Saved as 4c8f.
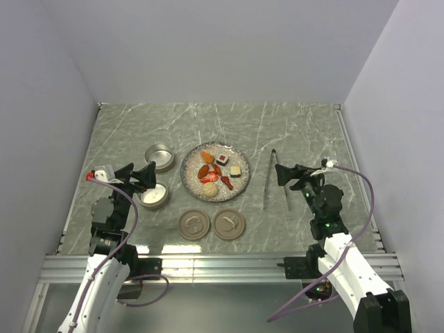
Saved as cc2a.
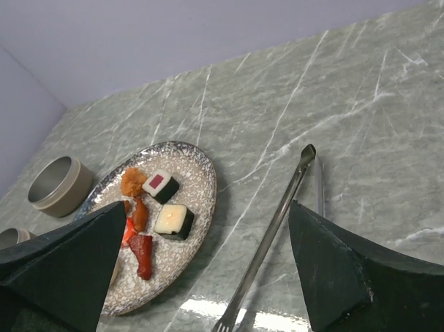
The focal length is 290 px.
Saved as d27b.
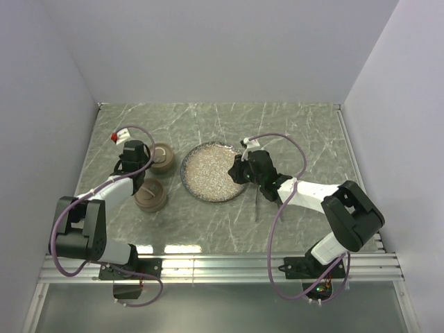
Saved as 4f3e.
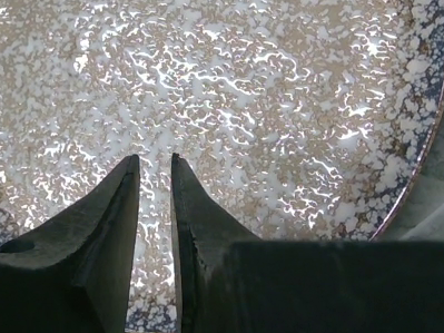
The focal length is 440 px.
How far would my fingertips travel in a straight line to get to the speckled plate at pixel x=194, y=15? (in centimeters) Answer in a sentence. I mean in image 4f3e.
I estimate 10.7 centimeters.
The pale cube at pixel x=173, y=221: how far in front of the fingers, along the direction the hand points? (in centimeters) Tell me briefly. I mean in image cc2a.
10.2 centimeters forward.
